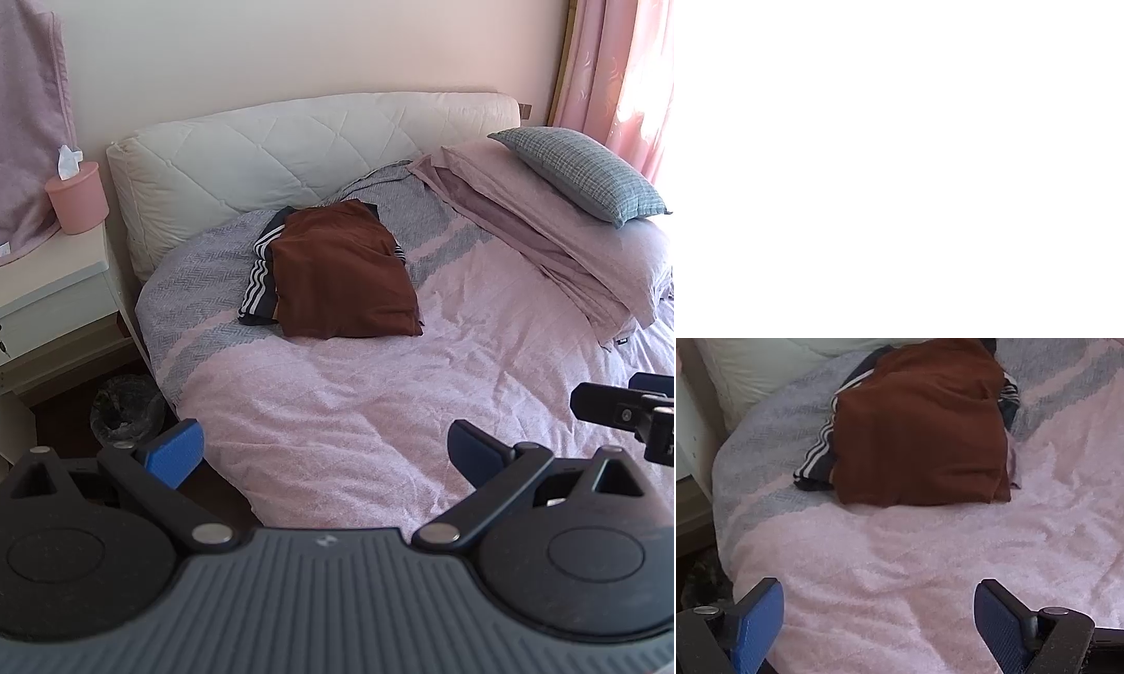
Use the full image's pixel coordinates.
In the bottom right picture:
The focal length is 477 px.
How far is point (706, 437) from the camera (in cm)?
110.6
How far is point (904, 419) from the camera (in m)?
0.683
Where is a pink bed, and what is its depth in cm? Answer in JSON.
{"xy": [1105, 556], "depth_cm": 49.2}
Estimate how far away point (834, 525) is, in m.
0.631
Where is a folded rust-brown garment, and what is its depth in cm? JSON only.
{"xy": [921, 438], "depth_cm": 66.4}
